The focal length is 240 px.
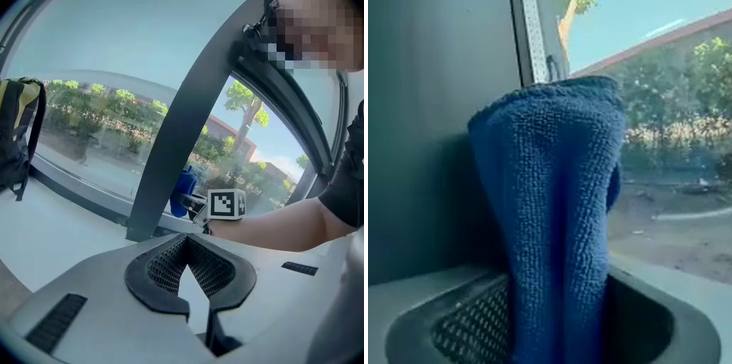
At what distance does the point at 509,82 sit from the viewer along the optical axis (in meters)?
0.12

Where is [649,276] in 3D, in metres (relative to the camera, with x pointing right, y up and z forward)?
(0.033, -0.033, 0.076)

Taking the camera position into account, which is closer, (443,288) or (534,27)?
(443,288)

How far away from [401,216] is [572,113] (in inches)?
3.47

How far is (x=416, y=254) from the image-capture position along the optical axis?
0.346 ft

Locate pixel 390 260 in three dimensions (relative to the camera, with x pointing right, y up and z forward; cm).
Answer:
(-7.3, -3.9, 9.9)

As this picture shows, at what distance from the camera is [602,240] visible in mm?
77

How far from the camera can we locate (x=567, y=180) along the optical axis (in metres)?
0.08

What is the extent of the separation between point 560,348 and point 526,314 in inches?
0.83

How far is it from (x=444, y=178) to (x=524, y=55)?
83mm

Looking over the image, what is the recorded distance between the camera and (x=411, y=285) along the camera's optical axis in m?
0.07

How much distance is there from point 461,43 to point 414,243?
10.3 centimetres

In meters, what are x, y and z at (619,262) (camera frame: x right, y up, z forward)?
(0.025, -0.030, 0.086)

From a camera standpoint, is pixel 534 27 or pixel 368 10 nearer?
pixel 368 10

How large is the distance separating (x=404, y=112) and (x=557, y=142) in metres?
0.07

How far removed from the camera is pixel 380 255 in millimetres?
97

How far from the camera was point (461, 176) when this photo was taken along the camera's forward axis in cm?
12.4

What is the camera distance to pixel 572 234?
77 mm

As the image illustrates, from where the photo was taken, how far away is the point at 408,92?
0.10 meters

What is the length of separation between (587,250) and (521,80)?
99 millimetres
